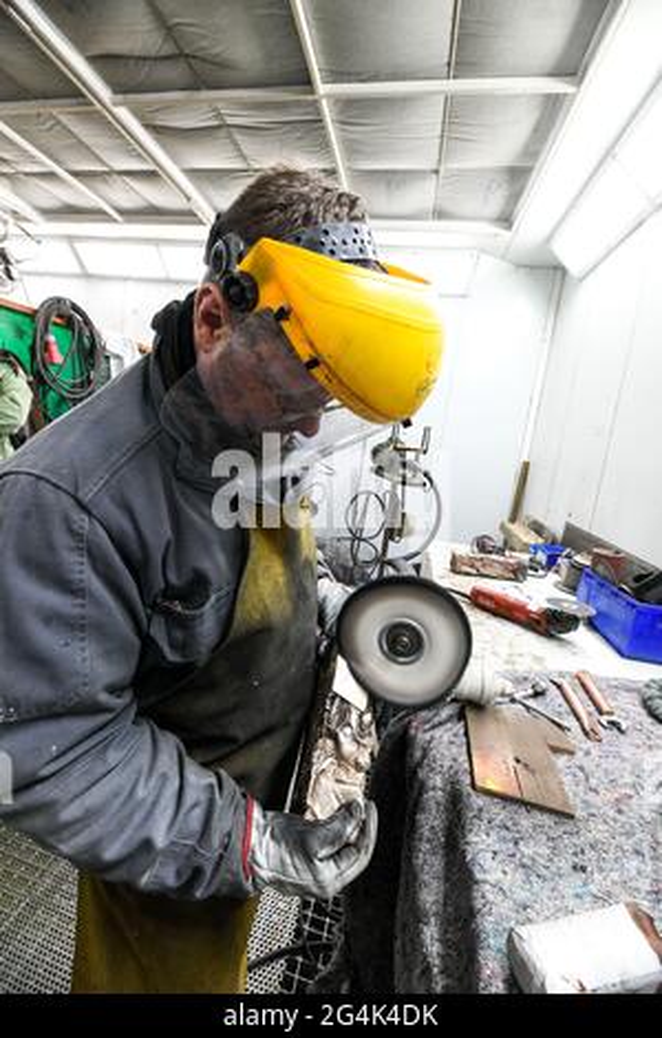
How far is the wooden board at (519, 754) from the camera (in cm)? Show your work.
Edge pixels: (467, 706), (571, 816)
Physical span across the line of sight ≈ 28.8 cm
Span in the image = √((571 - 467)² + (816 - 706)²) = 151 px
Focal length ≈ 520 px
Depth = focal length · physical span / span in the image = 520 · 28.8 / 151 = 99.2 cm
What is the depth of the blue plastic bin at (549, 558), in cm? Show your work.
Edge pixels: (529, 553), (564, 553)
Physical span across the line of sight ≈ 19.6 cm
Span in the image = 564 - 529 = 35 px
Depth = focal length · physical span / span in the image = 520 · 19.6 / 35 = 291.2 cm
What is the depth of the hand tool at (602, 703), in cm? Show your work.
Edge pixels: (576, 672), (621, 734)
Physical span across the line of sight ≈ 18.6 cm
Span in the image = √((621 - 576)² + (734 - 672)²) = 77 px
Depth = focal length · physical span / span in the image = 520 · 18.6 / 77 = 125.6 cm
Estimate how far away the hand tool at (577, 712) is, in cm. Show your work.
Edge pixels: (557, 676), (598, 741)
Physical span across the line of sight ≈ 17.9 cm
Span in the image = √((598 - 557)² + (741 - 676)²) = 77 px
Depth = focal length · physical span / span in the image = 520 · 17.9 / 77 = 120.9 cm
